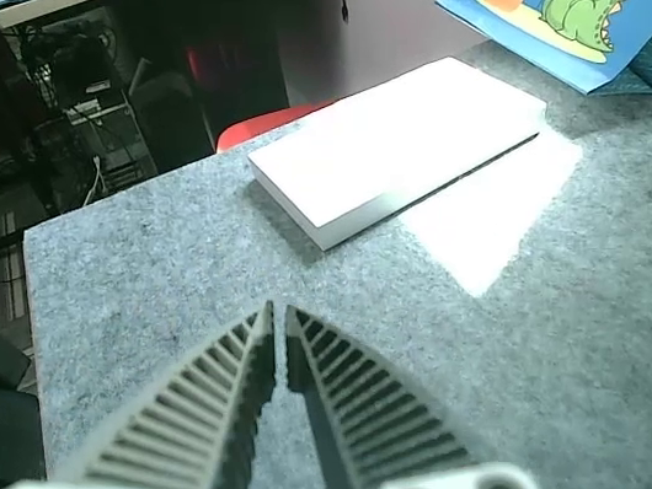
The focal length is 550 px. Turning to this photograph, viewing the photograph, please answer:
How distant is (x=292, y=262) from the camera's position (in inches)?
13.57

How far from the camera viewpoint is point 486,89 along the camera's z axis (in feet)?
1.342

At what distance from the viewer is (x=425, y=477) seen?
82mm

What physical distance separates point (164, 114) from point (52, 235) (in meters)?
1.501

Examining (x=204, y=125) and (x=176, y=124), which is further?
(x=176, y=124)

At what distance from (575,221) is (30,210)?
161.1 cm

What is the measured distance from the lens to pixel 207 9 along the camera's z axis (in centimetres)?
98.8

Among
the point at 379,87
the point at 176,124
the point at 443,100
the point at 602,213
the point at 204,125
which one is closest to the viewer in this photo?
the point at 602,213

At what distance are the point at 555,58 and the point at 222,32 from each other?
2.541 ft

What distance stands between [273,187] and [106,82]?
3.863ft

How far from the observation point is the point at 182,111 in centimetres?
179.2

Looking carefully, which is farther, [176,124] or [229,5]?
[176,124]

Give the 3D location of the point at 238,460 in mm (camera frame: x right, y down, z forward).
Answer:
(-15, 36, 95)

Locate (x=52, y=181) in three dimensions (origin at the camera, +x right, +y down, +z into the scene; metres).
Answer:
(-0.810, -0.188, 1.634)

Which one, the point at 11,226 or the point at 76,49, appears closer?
the point at 76,49

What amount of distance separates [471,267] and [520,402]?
0.278 feet

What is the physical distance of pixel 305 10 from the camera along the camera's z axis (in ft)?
3.976

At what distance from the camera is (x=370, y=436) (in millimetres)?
91

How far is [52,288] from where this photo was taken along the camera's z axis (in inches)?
14.28

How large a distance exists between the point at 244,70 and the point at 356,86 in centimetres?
24.3

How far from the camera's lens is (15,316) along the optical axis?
1305 millimetres

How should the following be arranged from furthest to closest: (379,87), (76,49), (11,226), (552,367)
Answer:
1. (11,226)
2. (76,49)
3. (379,87)
4. (552,367)

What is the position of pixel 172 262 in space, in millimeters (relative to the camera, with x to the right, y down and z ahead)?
(-100, 12, 362)
